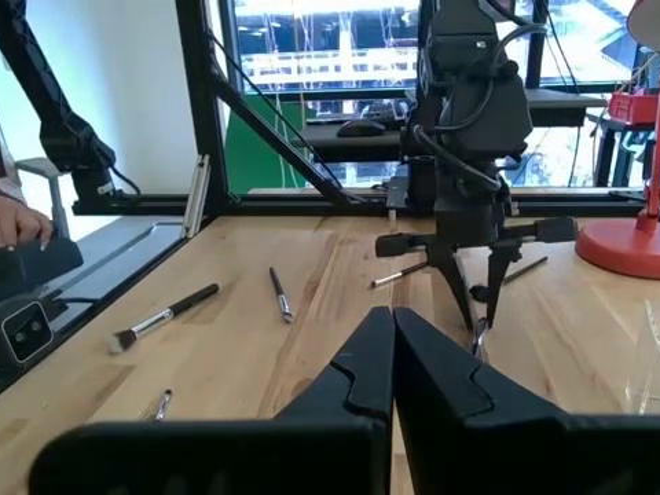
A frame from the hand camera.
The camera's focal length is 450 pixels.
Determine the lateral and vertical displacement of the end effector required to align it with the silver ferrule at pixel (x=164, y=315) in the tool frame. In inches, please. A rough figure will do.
You'd move 8 inches to the left and 7 inches down.
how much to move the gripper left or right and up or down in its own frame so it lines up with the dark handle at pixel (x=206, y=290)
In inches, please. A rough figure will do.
In the end effector's frame, pointing the fingers straight at the dark handle at pixel (x=206, y=290) calls for a shift of 7 inches to the left and 7 inches down.
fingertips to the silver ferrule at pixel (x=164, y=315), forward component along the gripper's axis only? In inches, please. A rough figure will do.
The silver ferrule at pixel (x=164, y=315): 12 inches.
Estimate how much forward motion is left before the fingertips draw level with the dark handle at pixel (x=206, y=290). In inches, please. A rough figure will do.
Roughly 14 inches ahead of the tips.
